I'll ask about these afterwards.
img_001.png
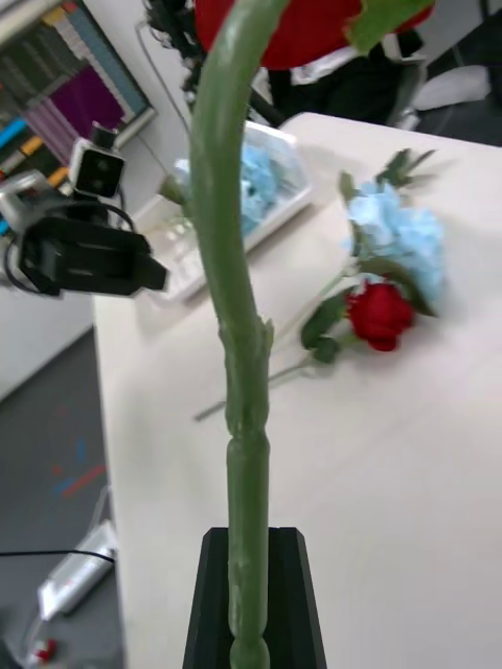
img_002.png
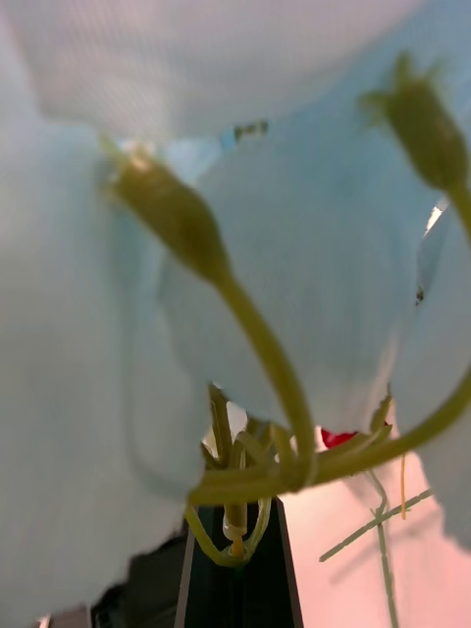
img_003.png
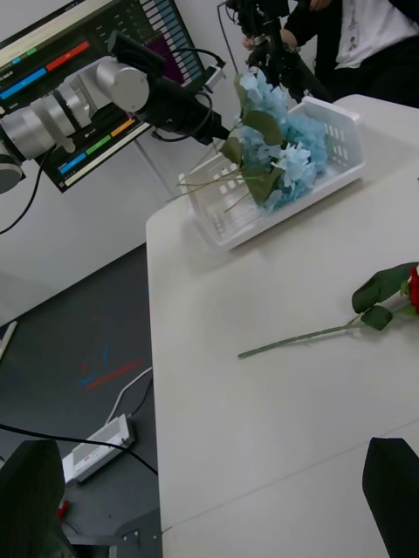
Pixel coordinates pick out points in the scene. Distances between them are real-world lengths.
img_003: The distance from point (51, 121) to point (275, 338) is 0.497 metres.
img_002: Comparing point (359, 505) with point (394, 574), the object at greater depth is point (359, 505).
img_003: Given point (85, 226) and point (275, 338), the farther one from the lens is point (85, 226).
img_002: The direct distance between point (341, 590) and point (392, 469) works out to 0.137 metres.
